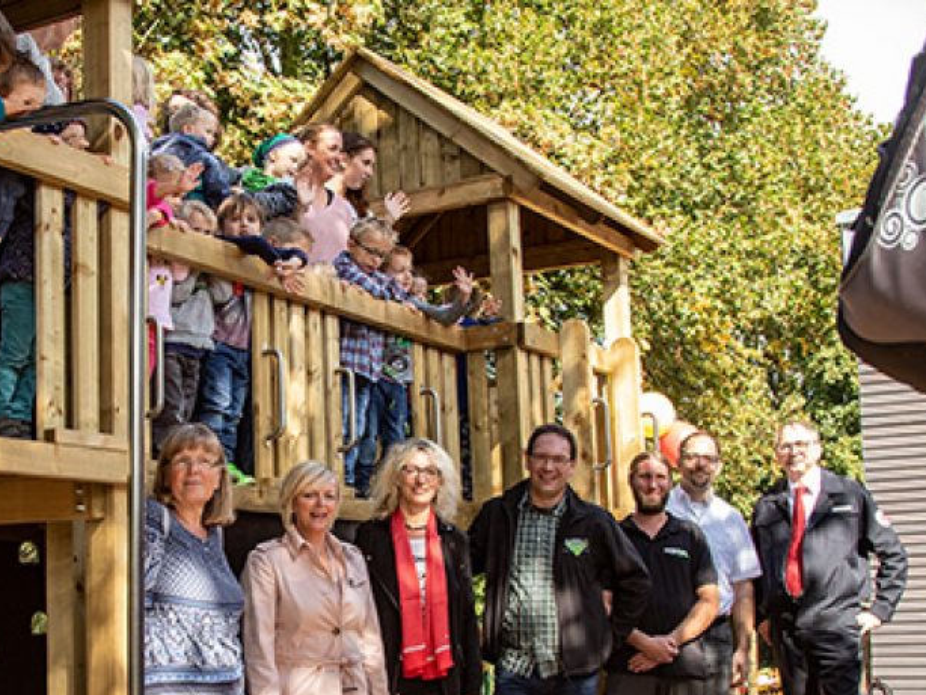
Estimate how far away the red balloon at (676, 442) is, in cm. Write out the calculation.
Opposite edges: (689, 423), (667, 462)
True span ≈ 33.2 cm
Span in the image = √((689 - 667)² + (462 - 423)²) = 45 px
Focal length ≈ 1500 px
Distance = focal length × true span / span in the image = 1500 × 33.2 / 45 = 1106.7 cm
